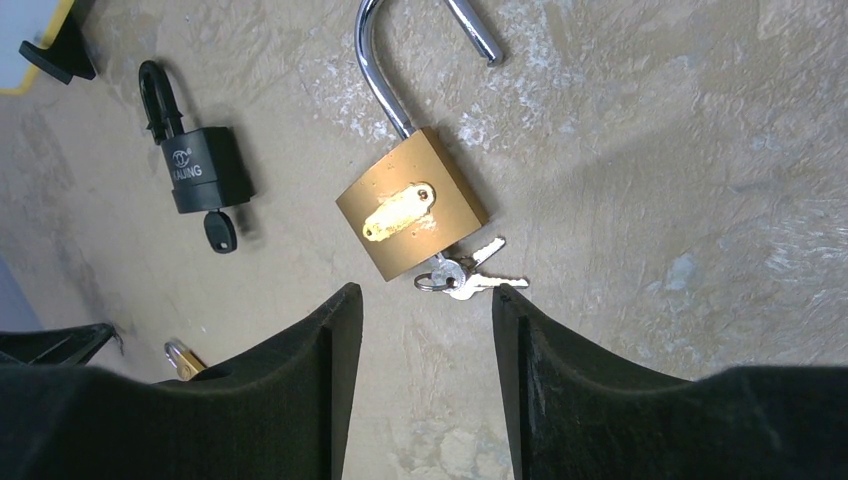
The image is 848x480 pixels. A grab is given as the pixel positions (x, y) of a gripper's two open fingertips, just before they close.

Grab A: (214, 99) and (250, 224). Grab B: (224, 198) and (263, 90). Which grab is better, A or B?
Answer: A

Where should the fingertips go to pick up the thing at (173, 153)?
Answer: [[194, 100], [243, 229]]

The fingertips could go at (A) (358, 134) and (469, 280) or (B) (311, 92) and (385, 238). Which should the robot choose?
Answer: A

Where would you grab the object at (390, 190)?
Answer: [[378, 148], [451, 262]]

